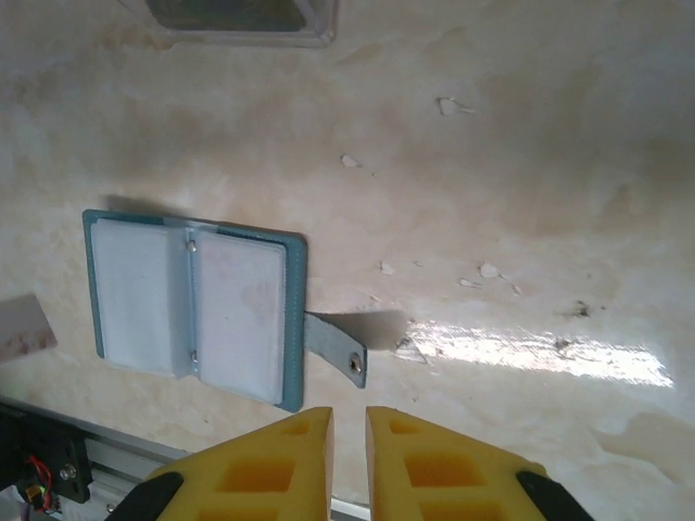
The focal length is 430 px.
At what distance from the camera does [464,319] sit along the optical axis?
198 millimetres

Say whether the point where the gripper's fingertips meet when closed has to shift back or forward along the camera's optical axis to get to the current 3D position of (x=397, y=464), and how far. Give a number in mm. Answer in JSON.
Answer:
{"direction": "back", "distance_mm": 28}

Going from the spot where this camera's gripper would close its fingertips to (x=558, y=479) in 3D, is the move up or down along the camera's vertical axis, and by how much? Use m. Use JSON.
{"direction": "down", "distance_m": 0.064}

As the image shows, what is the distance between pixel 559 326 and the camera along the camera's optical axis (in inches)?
7.11

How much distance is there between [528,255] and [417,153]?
65 mm

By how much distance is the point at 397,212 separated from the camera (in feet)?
0.66

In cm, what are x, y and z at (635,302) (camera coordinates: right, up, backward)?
(11.3, -1.5, -16.7)

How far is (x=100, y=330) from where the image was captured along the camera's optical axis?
0.915 ft

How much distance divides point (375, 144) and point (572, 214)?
0.293 feet

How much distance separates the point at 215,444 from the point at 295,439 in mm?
251

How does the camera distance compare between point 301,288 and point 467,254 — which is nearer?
point 467,254

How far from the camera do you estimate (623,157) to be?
158mm

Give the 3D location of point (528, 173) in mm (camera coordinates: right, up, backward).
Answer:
(73, 37, -173)

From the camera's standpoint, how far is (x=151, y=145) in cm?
25.6

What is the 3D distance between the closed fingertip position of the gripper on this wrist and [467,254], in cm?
11.8

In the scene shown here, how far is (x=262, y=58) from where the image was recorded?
0.21 meters

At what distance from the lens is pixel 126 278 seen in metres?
0.26

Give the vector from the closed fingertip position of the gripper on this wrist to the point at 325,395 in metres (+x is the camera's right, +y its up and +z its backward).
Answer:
(-0.013, -0.039, -0.149)

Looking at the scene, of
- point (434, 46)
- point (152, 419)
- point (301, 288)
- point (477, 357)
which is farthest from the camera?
point (152, 419)

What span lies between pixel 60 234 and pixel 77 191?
4.3 cm

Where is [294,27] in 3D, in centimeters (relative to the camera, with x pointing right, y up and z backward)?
(-2.4, 10.7, -19.2)

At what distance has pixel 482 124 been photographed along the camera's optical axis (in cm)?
17.6

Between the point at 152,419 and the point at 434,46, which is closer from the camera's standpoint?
the point at 434,46

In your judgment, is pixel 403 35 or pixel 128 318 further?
pixel 128 318

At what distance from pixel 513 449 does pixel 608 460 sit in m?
0.04

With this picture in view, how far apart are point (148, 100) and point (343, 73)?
0.13 meters

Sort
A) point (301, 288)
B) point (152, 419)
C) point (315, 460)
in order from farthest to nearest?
point (152, 419)
point (301, 288)
point (315, 460)
